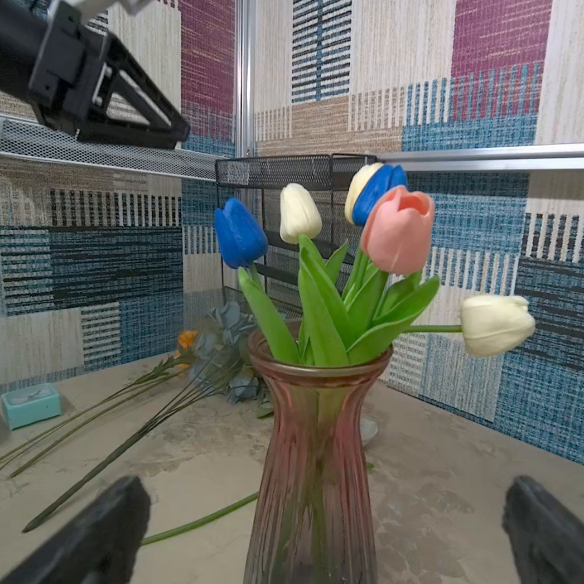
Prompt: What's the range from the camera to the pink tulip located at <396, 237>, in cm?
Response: Maybe 17.5 centimeters.

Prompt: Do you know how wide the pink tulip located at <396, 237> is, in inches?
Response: I'd say 1.2 inches.

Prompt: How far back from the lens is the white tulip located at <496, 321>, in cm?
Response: Around 22.3 centimeters.

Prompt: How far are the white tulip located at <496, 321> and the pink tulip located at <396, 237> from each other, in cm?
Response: About 9.3 centimeters.

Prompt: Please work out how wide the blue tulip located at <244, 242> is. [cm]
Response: Somewhere near 3.0 centimeters.

